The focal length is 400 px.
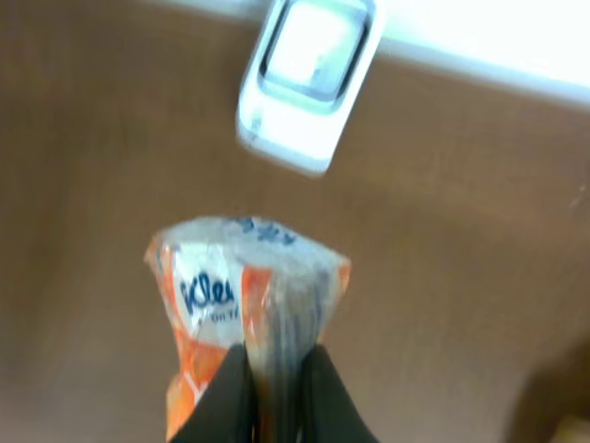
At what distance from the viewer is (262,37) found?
12.34 inches

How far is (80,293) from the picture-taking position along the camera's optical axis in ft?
1.123

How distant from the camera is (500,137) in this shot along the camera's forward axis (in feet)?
1.211

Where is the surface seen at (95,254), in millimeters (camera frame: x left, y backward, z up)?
(181, -349, -29)

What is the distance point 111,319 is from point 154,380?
65mm

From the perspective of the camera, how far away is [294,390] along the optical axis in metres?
0.077

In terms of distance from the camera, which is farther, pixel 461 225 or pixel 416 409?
pixel 461 225

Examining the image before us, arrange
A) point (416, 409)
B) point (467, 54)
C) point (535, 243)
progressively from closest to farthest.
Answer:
1. point (416, 409)
2. point (535, 243)
3. point (467, 54)

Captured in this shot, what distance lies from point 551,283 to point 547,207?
0.215ft

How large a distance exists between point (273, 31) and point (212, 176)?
13.4 centimetres

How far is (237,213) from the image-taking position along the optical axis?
35.7 cm

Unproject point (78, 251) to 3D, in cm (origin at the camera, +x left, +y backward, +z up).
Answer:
(19.7, -35.0, -2.7)

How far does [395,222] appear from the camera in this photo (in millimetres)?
355

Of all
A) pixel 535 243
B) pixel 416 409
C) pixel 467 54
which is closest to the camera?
pixel 416 409

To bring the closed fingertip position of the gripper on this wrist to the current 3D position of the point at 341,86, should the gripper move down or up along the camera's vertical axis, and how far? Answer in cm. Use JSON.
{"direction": "up", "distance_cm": 13.8}

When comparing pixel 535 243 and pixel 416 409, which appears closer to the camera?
pixel 416 409

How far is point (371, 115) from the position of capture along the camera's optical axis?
374 mm

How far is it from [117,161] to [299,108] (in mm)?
180

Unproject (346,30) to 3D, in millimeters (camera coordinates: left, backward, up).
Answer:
(-39, -306, 146)

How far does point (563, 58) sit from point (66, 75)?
475mm

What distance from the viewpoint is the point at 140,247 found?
35.1 cm

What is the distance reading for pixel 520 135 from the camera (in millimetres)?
369

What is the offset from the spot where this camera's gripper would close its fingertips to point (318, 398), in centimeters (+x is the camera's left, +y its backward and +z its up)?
(-1.0, 2.6, 0.4)

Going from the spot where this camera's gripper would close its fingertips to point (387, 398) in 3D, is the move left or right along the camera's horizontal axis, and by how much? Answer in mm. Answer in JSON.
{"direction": "right", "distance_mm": 80}

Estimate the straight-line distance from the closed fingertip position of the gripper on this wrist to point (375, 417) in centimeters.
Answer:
26.9

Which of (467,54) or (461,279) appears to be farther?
(467,54)

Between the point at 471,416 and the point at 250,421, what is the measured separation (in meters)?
0.314
